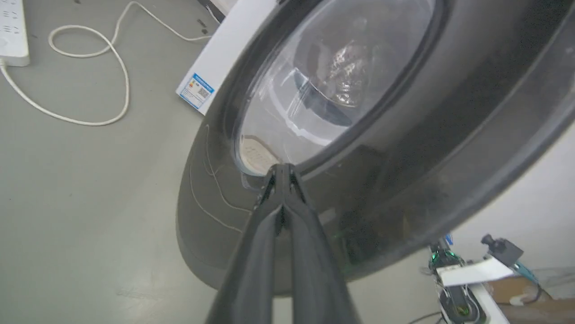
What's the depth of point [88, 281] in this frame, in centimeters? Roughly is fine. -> Roughly 41 cm.
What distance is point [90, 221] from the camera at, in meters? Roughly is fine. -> Roughly 0.44 m.
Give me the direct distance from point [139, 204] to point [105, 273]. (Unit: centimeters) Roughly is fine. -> Roughly 15 cm.
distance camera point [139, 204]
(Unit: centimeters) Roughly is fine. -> Roughly 51 cm.
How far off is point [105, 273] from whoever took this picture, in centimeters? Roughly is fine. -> Roughly 43 cm.
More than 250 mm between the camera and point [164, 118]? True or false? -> True.
